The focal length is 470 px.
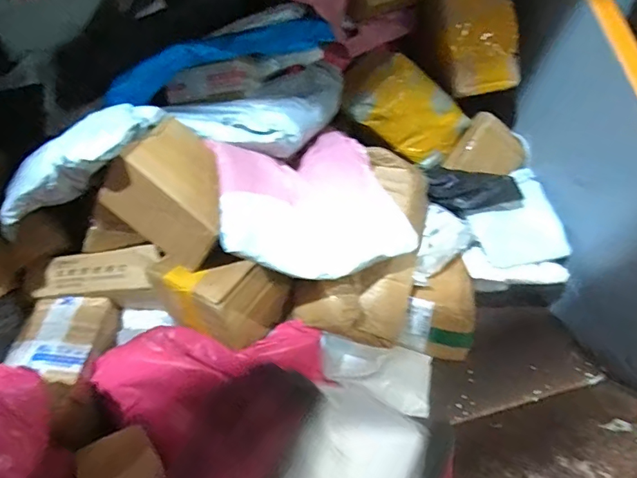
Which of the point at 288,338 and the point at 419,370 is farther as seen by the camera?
the point at 419,370

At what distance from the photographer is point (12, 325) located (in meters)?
0.649

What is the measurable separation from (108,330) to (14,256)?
0.191 meters

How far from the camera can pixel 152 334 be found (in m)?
0.639

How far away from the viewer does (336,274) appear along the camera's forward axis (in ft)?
1.864

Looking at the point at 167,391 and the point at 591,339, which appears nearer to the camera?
the point at 167,391

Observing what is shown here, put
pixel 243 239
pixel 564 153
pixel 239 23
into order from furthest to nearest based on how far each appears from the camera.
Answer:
pixel 564 153 > pixel 239 23 > pixel 243 239

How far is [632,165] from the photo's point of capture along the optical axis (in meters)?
0.642

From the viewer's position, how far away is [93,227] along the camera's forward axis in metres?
0.641

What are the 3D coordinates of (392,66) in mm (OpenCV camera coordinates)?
(114, -265, 719)

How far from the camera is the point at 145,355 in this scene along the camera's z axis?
2.045ft

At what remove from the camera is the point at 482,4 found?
0.709 metres

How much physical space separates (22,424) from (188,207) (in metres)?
0.278

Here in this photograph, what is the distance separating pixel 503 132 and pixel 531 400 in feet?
1.402

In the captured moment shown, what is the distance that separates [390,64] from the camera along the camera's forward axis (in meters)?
0.720

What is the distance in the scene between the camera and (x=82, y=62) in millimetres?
723

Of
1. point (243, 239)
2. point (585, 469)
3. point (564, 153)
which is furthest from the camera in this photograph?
point (564, 153)

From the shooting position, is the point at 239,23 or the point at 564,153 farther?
the point at 564,153

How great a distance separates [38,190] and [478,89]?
0.643 metres

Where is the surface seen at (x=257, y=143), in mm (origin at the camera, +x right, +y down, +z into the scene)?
(-75, -118, 577)

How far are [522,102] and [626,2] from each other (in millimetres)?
2014

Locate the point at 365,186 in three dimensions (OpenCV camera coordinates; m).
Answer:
(0.064, -0.071, 0.633)

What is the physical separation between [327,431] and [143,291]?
438 mm
